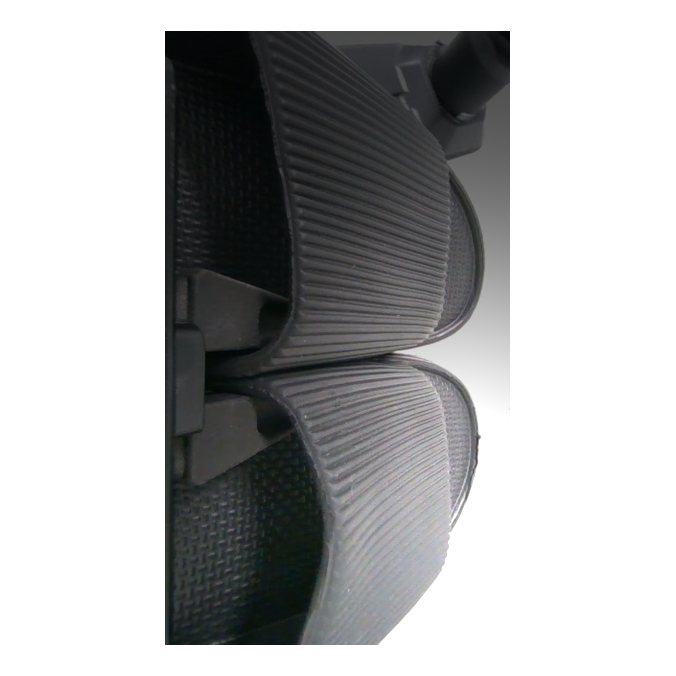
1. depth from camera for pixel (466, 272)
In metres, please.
0.153 m.
